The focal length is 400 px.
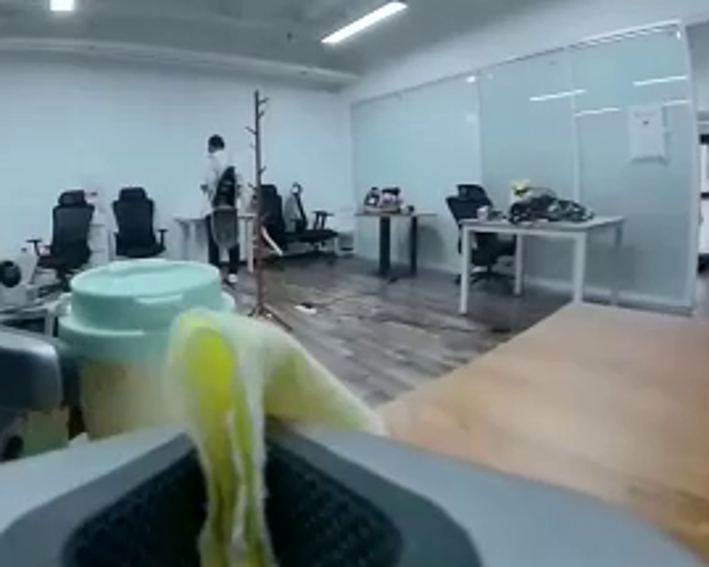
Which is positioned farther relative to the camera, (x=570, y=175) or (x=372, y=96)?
(x=372, y=96)

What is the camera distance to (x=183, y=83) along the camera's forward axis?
4.402 metres

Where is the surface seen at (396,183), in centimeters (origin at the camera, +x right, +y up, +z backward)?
(60.6, 135.2, -548.9)

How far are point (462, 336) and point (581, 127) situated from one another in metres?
2.388

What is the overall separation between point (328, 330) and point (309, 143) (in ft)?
12.011

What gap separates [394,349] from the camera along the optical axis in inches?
105.26

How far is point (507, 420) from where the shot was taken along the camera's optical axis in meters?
0.449

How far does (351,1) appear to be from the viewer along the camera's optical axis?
4.639 metres

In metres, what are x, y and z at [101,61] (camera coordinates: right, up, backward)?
(-2.956, 2.682, -3.698)

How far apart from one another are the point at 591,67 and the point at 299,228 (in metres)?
4.017

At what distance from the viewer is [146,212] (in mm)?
4300

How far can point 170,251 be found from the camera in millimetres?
4601

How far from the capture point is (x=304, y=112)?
5.567 meters

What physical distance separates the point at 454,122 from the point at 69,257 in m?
4.715

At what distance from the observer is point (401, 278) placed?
4692mm

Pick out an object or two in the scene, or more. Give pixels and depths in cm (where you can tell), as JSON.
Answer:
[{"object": "cup", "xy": [141, 312], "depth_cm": 14.8}, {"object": "cloth", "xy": [230, 470]}]

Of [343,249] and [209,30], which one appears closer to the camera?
[209,30]
